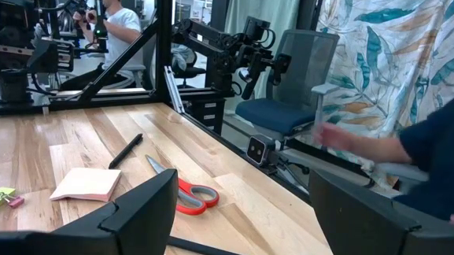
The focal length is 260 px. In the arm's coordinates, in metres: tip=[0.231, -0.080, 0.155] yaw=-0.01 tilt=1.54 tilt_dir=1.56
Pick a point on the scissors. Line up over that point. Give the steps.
Scissors: at (188, 189)
Going straight down, the gripper lands: below the picture
Offset right in the picture ≈ -0.047 m
Offset up in the picture ≈ 0.235 m
Picture right, in the arm's axes = (cos(yaw), sin(yaw)) = (cos(-0.01), sin(-0.01)) = (1.000, -0.010)
Picture up, in the arm's axes = (-sin(yaw), cos(yaw)) = (0.010, 1.000)
Move = offset right · picture right + offset up · picture up = -0.047 · (1.000, -0.010) + 0.235 · (0.010, 1.000) = (-0.045, 0.235) m
Goal = tip + move = (0.231, -0.080) + (-0.045, 0.235) = (0.186, 0.155) m
Length of the move = √((-0.045)² + 0.235²) = 0.239 m
Lined up already (within 0.02 m)? 0.239 ≥ 0.02, so no
